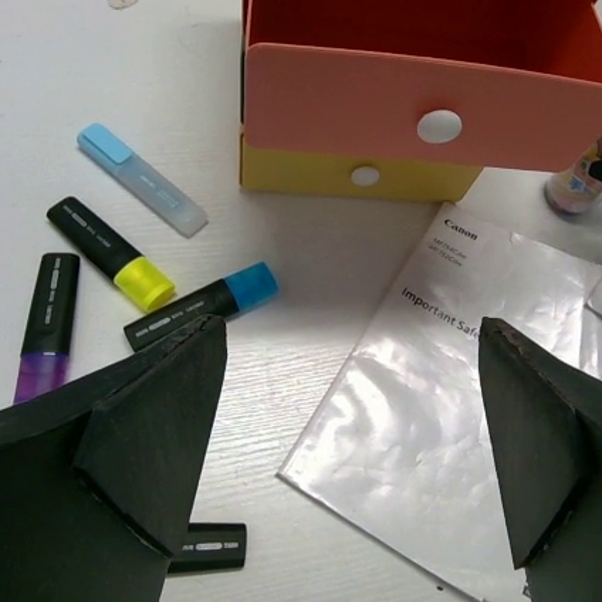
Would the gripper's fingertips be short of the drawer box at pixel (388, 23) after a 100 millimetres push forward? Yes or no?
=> Yes.
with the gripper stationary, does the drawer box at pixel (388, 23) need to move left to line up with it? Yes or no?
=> Yes.
